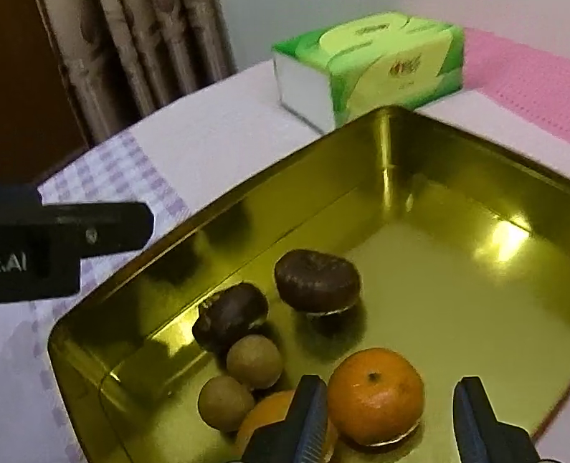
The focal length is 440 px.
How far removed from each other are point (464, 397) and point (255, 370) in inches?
4.17

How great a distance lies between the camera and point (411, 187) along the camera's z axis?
269 mm

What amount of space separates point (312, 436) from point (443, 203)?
191 millimetres

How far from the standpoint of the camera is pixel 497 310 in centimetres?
19.3

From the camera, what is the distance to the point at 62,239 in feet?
0.33

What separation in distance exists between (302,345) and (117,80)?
106.8cm

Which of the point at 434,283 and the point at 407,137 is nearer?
the point at 434,283

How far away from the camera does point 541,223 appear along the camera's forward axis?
20.8 centimetres

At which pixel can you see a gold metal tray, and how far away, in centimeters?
(535, 192), 20.2 centimeters

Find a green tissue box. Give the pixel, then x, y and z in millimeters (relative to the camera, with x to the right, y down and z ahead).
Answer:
[374,74], at (61, -117, 307)

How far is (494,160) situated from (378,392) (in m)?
0.14

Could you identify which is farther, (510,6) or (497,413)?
(510,6)

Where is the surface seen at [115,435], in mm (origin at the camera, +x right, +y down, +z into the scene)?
(-90, 97, 194)

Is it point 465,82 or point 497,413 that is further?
point 465,82

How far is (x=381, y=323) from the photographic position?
8.07 inches

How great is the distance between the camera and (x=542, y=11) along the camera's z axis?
0.37 metres

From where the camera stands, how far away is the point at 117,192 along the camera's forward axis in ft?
1.17

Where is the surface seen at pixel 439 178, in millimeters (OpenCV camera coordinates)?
(94, -34, 261)

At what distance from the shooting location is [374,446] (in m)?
0.16
